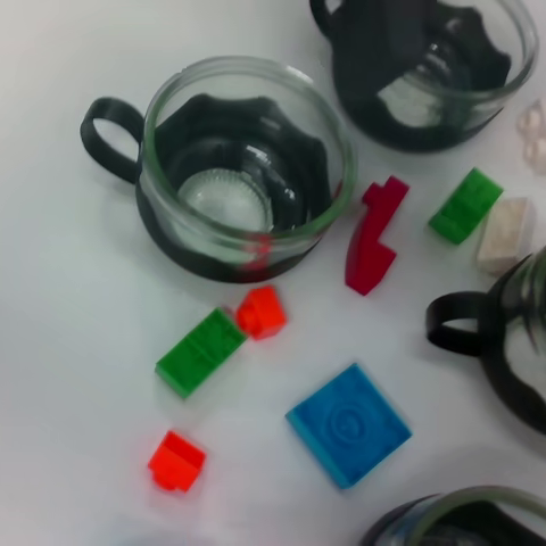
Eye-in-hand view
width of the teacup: 8 centimetres
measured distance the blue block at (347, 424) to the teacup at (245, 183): 10 centimetres
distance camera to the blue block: 25 centimetres
